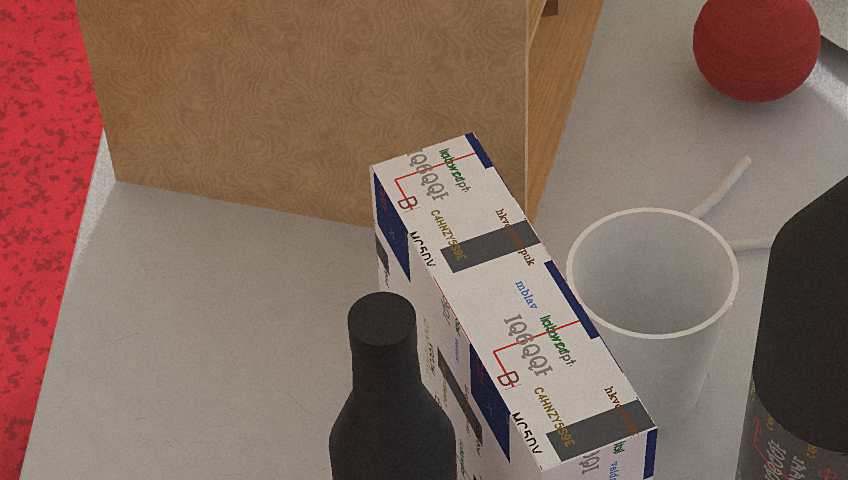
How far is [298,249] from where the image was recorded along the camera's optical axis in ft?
3.81

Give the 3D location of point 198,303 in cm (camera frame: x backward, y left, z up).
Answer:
(-113.6, 13.5, -3.8)

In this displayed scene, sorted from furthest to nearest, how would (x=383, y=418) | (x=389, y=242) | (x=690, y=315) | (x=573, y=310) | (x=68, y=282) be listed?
(x=68, y=282)
(x=690, y=315)
(x=389, y=242)
(x=573, y=310)
(x=383, y=418)

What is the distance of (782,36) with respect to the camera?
1176 millimetres

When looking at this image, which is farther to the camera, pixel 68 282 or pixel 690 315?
pixel 68 282

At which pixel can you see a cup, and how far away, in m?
[656, 295], 1.076 m

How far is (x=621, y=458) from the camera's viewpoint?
88.2 centimetres

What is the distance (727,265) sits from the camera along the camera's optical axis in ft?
3.34

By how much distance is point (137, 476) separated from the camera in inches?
41.58

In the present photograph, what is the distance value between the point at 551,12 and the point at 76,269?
1.192ft

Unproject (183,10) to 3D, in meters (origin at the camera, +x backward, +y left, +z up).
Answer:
(-1.072, 0.135, 0.129)

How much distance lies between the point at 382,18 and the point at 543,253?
175 millimetres

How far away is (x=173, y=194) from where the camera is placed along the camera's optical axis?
47.06 inches

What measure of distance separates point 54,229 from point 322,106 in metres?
1.02

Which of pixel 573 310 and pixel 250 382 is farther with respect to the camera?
pixel 250 382

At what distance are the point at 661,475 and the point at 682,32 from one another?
0.36 m

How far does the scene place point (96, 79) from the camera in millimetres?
1137

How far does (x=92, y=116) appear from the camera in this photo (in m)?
2.17
